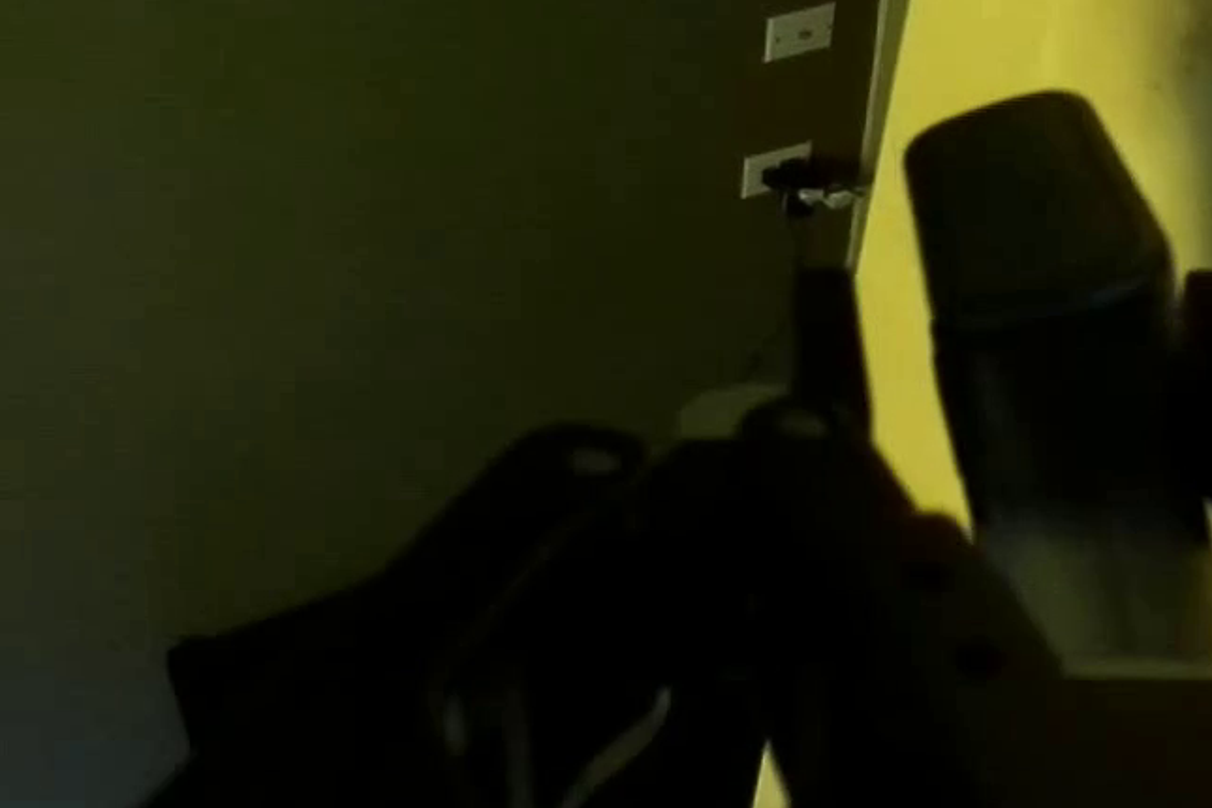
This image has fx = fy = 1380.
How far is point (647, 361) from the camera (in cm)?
209.3
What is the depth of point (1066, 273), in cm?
15.2
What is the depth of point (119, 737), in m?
1.863
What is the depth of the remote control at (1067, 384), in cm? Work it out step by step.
Actual size ≈ 2.7 cm
Opposite edges: (942, 404), (1176, 368)
Size in the image = √((1176 − 942)² + (404 − 368)²) = 237 px
Distance from the camera = focal length × actual size ÷ size in the image = 1380 × 2.7 ÷ 237 = 15.7 cm
